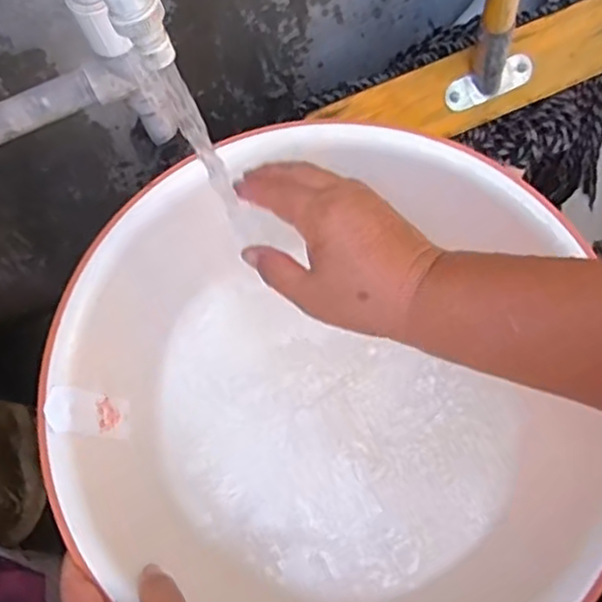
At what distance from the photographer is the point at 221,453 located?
53.6 centimetres

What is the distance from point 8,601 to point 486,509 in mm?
404

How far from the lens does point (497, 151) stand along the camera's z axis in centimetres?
64.7

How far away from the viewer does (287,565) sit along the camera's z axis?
1.676ft

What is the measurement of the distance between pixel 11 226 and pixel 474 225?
50.4 cm

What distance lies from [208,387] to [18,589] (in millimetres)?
240

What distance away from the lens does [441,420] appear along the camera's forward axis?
0.539 m

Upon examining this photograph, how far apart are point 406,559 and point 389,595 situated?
29 mm

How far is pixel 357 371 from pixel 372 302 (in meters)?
0.198

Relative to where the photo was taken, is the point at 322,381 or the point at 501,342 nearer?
the point at 501,342

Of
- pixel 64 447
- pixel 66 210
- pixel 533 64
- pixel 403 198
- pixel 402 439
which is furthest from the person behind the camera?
pixel 66 210

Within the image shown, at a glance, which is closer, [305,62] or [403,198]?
[403,198]

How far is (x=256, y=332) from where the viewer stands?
1.829ft

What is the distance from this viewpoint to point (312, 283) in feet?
1.231

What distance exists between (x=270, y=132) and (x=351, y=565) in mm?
329

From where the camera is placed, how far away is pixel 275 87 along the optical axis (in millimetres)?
765

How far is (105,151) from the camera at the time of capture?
70.2 centimetres

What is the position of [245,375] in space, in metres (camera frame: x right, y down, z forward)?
(-0.046, 0.062, 0.552)

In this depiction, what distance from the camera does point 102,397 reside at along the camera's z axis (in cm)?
46.6

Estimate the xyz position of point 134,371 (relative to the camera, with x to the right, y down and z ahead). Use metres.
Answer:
(-0.129, 0.054, 0.513)

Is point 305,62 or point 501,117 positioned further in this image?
point 305,62

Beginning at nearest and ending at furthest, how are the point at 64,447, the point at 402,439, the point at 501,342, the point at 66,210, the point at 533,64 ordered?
the point at 501,342, the point at 64,447, the point at 402,439, the point at 533,64, the point at 66,210

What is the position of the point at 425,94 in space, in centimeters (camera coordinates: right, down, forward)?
(11.7, -19.5, 63.0)
